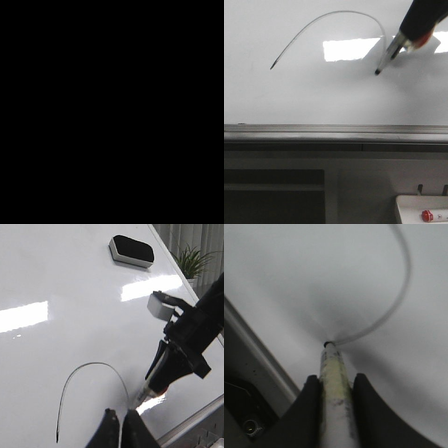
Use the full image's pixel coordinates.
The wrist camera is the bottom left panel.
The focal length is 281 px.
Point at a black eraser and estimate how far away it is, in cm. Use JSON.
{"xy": [132, 249], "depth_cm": 65.6}
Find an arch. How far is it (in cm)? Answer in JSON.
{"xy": [93, 362], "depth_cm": 48.6}
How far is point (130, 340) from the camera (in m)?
0.557
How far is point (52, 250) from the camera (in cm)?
55.2
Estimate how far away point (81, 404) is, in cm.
43.8
